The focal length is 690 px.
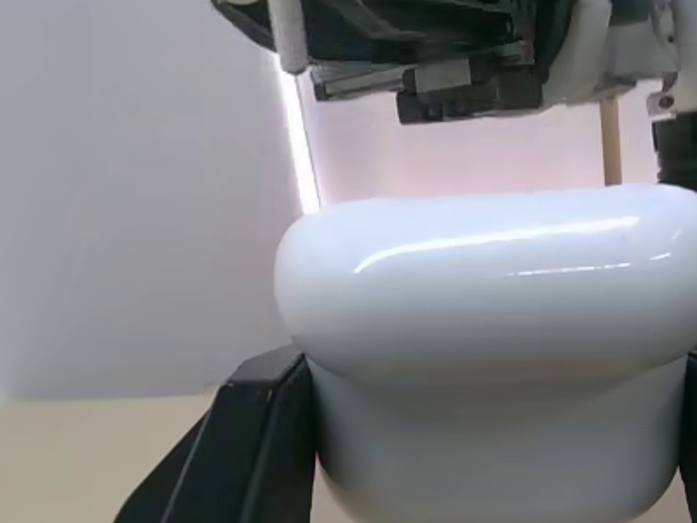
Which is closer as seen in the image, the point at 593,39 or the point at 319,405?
the point at 319,405

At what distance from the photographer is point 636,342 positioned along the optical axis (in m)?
0.071

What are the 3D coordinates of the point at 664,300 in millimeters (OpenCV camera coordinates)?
(33, 4, 68)

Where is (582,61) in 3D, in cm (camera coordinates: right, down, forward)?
(8.8, -7.5, 25.7)

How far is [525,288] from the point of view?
7.1cm

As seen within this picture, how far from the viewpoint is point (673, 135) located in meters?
0.288

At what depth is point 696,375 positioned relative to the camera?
0.081 meters

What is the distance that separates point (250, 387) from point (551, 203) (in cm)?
4.0

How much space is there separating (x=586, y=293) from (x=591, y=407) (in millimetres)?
20

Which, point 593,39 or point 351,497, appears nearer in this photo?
point 351,497

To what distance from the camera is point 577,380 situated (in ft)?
0.264

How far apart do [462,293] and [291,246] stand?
0.020 metres

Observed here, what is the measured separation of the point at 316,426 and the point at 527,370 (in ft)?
0.101

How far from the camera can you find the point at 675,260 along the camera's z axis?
2.65 inches

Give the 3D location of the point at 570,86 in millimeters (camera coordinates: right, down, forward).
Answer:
(84, -67, 260)

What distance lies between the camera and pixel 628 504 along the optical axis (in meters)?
0.083

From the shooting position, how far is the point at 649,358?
2.84 inches

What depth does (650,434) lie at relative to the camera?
0.267 feet
